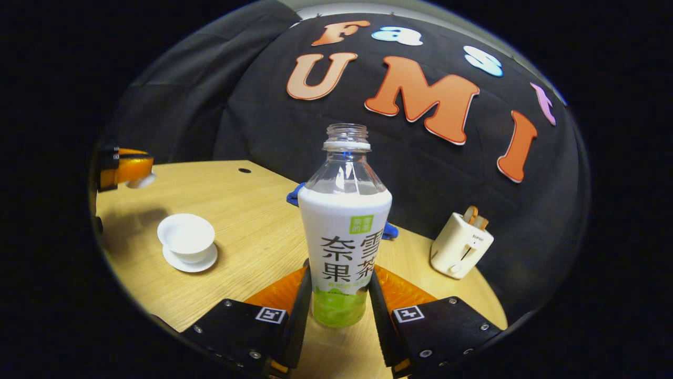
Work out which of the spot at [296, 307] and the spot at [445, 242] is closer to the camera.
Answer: spot at [296, 307]
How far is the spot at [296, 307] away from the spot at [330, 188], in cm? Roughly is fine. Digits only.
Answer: 8
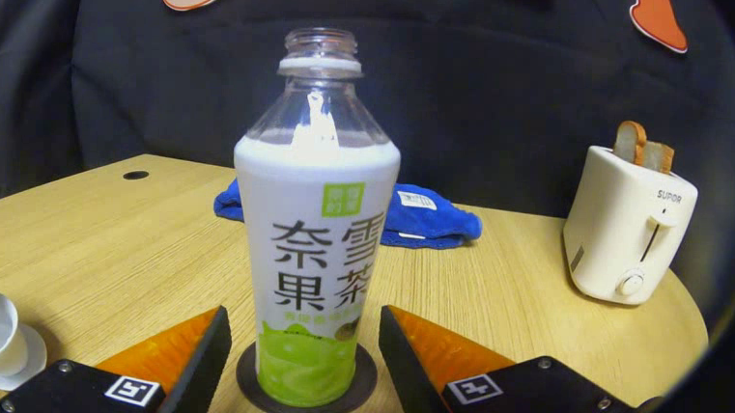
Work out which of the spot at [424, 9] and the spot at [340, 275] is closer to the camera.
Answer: spot at [340, 275]
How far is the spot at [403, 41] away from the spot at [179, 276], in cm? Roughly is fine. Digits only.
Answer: 42
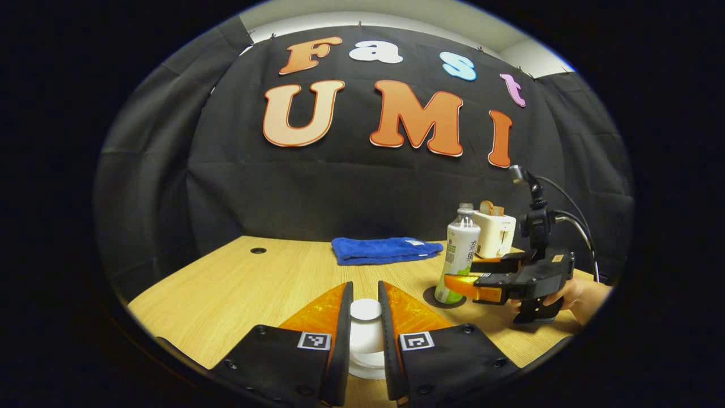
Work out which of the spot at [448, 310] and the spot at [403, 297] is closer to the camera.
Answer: spot at [403, 297]
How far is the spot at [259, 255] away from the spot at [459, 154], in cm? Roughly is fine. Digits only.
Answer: 78
